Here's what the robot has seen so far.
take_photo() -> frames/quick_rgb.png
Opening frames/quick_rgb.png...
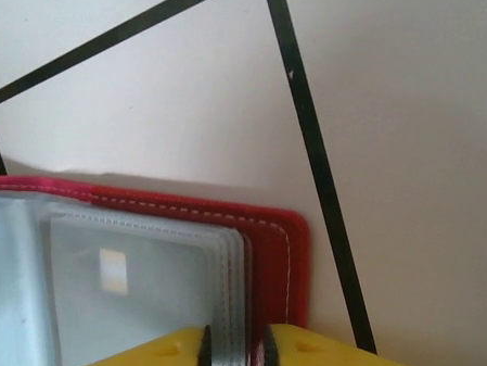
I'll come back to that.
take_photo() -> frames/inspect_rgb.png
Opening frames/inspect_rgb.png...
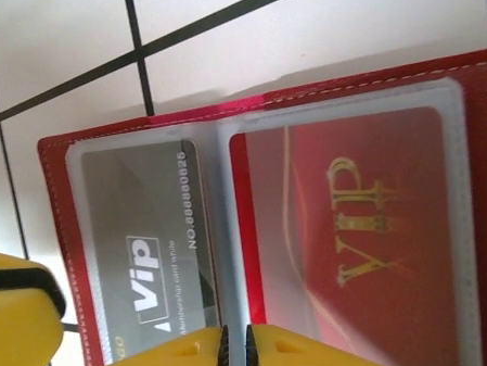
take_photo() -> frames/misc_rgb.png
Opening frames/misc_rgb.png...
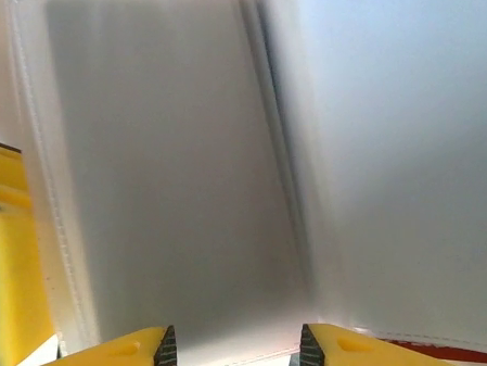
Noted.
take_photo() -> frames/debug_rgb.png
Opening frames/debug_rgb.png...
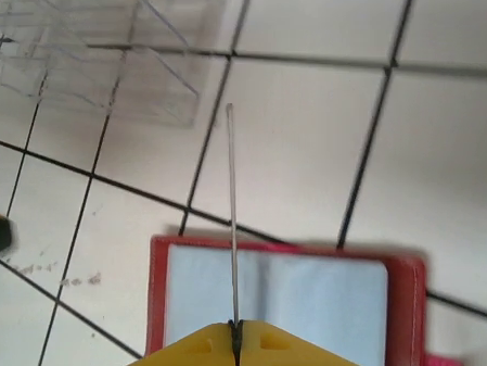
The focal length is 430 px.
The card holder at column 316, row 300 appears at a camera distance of 21 centimetres.
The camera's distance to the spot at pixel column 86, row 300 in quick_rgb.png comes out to 11 centimetres.
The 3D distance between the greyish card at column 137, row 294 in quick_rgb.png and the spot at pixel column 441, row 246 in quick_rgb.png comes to 7 centimetres.
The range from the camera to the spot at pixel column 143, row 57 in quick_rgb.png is 10 centimetres.
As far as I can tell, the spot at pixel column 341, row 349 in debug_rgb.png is 20 centimetres from the camera.
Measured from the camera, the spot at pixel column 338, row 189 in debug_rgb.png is 22 centimetres away.
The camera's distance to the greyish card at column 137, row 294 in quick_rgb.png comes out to 10 centimetres.
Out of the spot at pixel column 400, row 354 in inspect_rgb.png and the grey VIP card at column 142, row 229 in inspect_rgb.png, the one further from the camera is the grey VIP card at column 142, row 229 in inspect_rgb.png.
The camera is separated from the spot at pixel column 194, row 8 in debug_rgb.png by 29 centimetres.
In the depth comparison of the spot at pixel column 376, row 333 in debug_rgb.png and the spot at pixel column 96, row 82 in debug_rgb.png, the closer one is the spot at pixel column 376, row 333 in debug_rgb.png.
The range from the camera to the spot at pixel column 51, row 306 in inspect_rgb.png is 10 centimetres.
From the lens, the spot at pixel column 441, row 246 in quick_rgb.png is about 8 centimetres away.
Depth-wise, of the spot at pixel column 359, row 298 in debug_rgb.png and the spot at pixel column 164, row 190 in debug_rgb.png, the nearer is the spot at pixel column 359, row 298 in debug_rgb.png.
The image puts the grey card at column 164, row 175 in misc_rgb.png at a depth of 11 centimetres.
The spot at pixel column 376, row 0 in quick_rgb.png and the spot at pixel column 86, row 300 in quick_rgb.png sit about 10 centimetres from each other.
